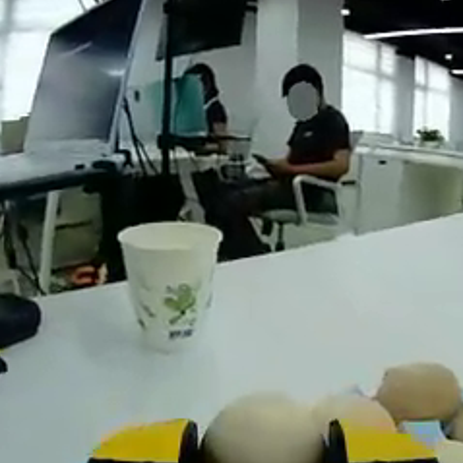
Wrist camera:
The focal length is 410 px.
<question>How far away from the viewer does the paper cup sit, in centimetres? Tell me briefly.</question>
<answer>About 25 centimeters from the camera.</answer>
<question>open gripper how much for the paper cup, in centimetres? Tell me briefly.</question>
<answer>Roughly 6 centimeters.</answer>
